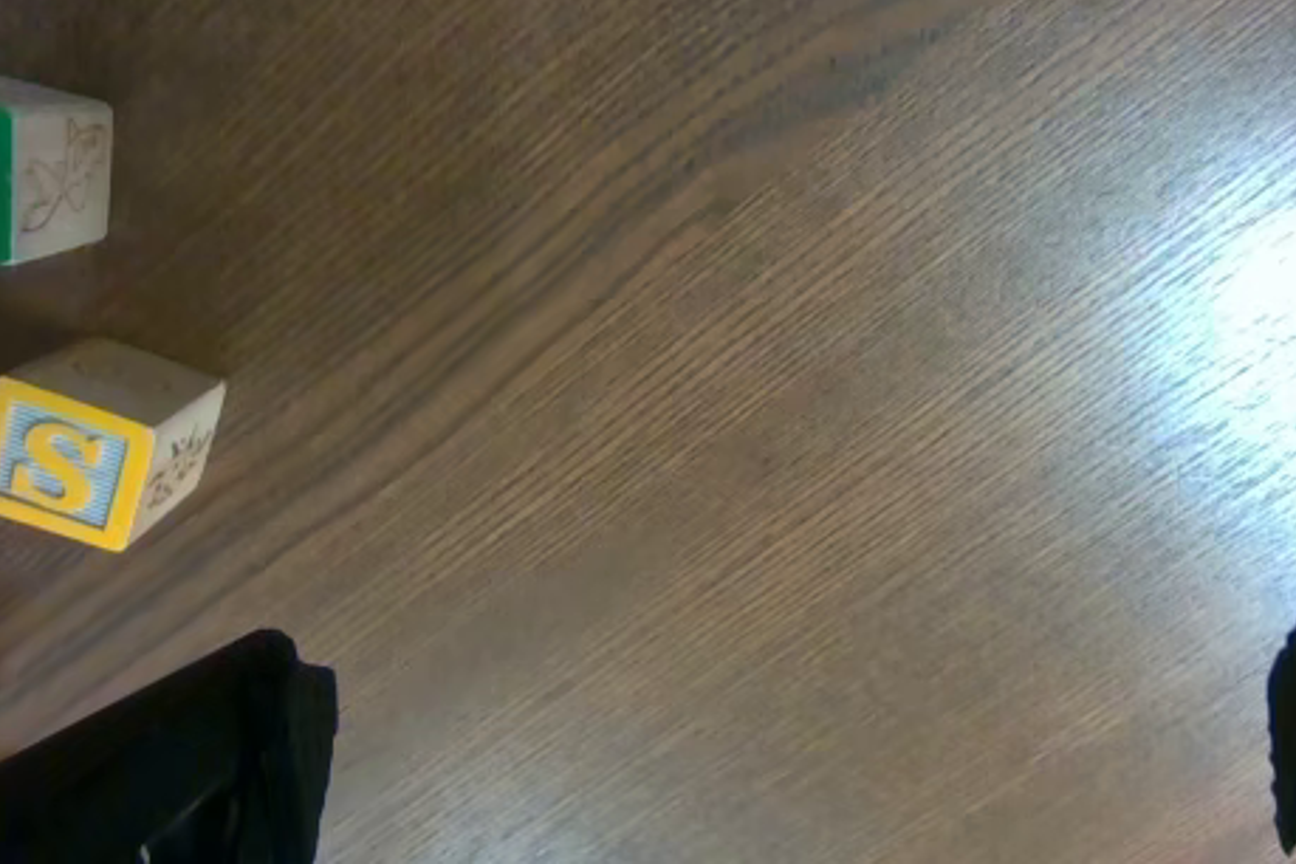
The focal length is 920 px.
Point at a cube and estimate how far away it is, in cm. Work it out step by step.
Pixel: (100, 424)
Edge pixels: (64, 533), (125, 345)
Apparent span = √((125 - 64)² + (533 - 345)²) = 198 px
True span ≈ 4.2 cm
Depth = focal length · true span / apparent span = 920 · 4.2 / 198 = 19.5 cm
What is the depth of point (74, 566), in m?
0.221
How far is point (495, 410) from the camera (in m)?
0.217
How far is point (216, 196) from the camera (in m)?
0.198
